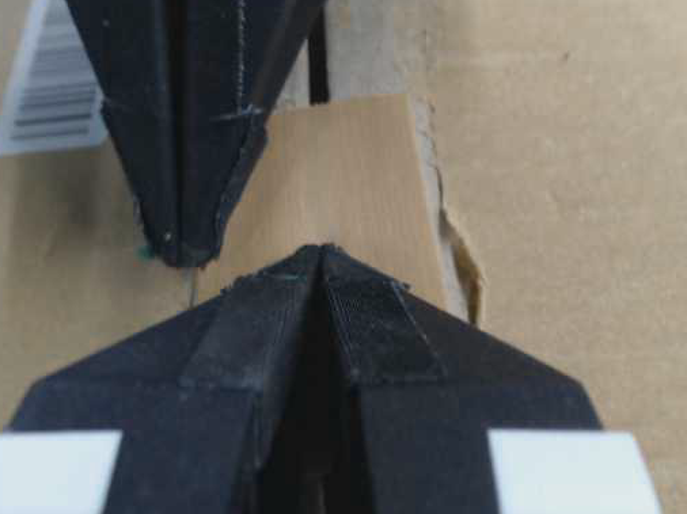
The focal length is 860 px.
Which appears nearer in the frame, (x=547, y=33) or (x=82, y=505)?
(x=82, y=505)

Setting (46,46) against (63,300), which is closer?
(63,300)

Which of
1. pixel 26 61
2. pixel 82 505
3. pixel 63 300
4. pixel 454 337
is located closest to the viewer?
pixel 82 505

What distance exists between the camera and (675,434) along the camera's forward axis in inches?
5.78

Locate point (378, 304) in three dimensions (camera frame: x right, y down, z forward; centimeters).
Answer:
(0.4, 0.6, 11.1)

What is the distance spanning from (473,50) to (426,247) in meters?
0.051

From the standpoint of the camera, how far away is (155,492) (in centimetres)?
6.2

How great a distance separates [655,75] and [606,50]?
12 millimetres

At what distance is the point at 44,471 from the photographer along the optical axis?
0.064 meters

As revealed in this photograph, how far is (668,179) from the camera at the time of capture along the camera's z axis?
0.172m

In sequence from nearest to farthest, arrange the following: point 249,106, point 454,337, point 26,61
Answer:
point 454,337, point 249,106, point 26,61

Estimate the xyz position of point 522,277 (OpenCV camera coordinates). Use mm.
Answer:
(33, 4, 163)

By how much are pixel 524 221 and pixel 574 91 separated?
0.035m

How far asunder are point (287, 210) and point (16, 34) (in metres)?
0.096

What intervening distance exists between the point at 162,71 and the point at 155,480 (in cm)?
8.5

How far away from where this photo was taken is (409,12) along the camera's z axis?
0.197m

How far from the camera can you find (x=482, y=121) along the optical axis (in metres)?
0.182

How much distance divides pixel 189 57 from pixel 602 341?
87mm

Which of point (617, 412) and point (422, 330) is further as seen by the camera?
point (617, 412)

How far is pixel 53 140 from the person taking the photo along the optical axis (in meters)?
0.193

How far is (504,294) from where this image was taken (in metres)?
0.162

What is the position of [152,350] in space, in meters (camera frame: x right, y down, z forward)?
(-0.019, 0.009, 0.087)

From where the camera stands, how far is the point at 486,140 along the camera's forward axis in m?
0.179
